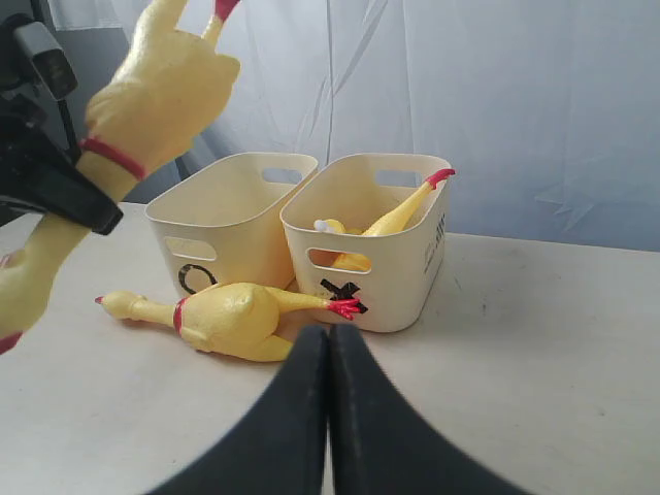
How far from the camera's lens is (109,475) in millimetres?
489

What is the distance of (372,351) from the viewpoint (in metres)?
0.60

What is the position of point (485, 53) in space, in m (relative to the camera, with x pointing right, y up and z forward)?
(0.244, 0.269, 0.797)

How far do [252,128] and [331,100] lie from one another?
22.5 centimetres

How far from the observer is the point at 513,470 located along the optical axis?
443 millimetres

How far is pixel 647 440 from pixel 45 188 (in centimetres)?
52.3

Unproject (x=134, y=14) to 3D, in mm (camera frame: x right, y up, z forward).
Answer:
(-438, 475, 1157)

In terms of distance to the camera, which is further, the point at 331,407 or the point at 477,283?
the point at 477,283

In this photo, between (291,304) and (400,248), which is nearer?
(400,248)

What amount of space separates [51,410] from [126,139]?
0.39 meters

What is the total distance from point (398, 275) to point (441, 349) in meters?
0.10

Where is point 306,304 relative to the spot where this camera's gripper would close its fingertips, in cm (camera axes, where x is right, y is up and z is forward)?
(-2.6, -6.4, 49.4)

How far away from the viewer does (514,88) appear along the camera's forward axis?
2.623ft

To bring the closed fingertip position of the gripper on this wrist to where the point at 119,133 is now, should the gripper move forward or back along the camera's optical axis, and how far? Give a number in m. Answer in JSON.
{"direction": "forward", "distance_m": 0.234}

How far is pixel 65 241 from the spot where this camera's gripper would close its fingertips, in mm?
291

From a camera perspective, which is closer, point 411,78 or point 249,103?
point 411,78

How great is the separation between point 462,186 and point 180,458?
2.109 ft

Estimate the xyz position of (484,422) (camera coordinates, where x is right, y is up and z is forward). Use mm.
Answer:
(149, -189, 490)

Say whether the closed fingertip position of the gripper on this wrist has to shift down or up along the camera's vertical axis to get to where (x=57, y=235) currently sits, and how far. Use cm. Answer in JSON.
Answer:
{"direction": "up", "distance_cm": 2.5}

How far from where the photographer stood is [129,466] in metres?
0.50

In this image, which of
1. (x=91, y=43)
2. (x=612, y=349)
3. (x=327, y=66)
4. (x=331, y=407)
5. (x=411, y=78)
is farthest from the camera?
(x=91, y=43)

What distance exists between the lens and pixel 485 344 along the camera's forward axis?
1.914 feet

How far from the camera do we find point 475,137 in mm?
865

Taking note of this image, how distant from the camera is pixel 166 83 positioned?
1.191ft

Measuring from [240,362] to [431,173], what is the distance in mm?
367

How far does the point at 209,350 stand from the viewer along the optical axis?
60.3cm

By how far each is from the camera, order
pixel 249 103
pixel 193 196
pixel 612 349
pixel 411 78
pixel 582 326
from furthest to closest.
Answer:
pixel 249 103
pixel 411 78
pixel 193 196
pixel 582 326
pixel 612 349
